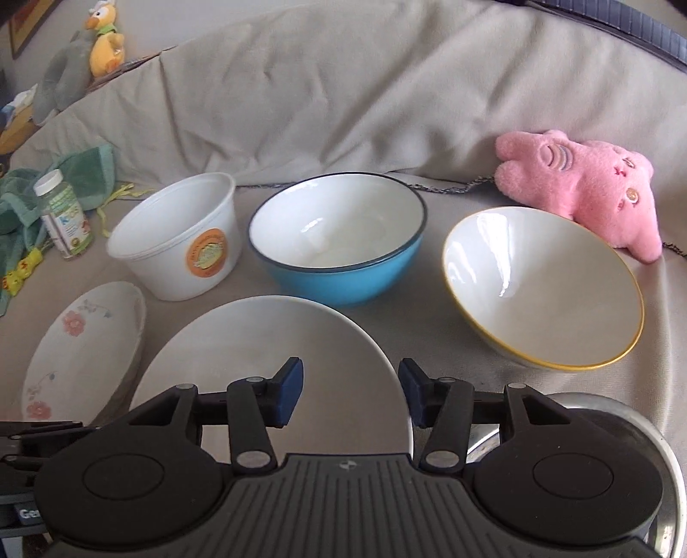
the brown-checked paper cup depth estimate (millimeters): not found
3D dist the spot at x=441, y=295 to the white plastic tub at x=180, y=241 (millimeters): 222
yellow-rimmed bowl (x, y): x=541, y=288
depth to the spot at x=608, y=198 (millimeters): 260
